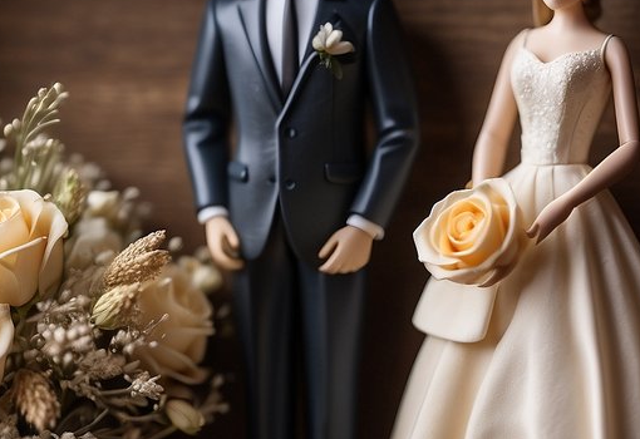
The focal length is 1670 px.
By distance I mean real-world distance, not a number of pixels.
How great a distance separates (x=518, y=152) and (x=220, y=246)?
20 centimetres

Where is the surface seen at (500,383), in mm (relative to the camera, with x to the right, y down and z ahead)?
(102, 93, 955)

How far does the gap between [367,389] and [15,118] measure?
29cm

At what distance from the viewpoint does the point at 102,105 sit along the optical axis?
3.55 ft

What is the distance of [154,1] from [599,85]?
29cm

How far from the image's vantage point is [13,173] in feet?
3.31

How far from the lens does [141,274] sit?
921mm

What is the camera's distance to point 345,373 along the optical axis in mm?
1015

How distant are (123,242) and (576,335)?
29cm

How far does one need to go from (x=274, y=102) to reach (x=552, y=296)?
197mm

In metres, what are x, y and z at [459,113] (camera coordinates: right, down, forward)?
(0.09, -0.07, 1.06)

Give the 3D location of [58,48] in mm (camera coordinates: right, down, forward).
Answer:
(-170, -111, 1078)

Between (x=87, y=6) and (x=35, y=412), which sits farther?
(x=87, y=6)

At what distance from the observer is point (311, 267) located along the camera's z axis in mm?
1002

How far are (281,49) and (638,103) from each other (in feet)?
0.69

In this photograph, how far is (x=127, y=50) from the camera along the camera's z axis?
1079 mm

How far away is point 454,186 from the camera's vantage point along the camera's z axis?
41.7 inches

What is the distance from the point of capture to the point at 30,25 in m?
1.08

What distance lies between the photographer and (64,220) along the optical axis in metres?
0.93
